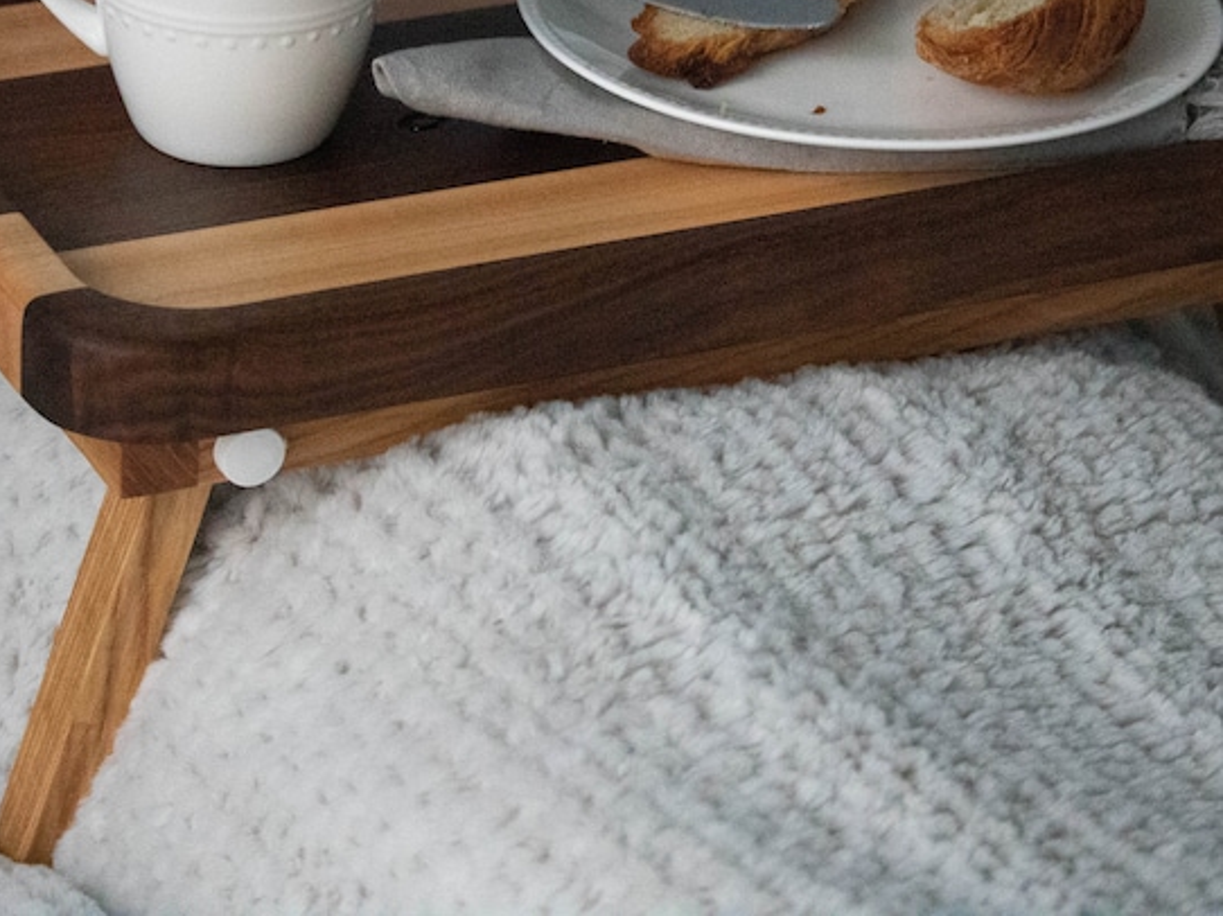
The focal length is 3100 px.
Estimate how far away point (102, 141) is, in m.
0.837
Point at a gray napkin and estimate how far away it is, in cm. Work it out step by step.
Location: (610, 118)
Edge pixels: (373, 77), (1178, 138)
Size in the image = √((1178 - 373)² + (138 - 77)²) = 807 px
Real size ≈ 21.6 cm
Distance = focal length × real size / size in the image = 3100 × 21.6 / 807 = 83.0 cm
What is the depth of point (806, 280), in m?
0.787
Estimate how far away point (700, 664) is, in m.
0.746
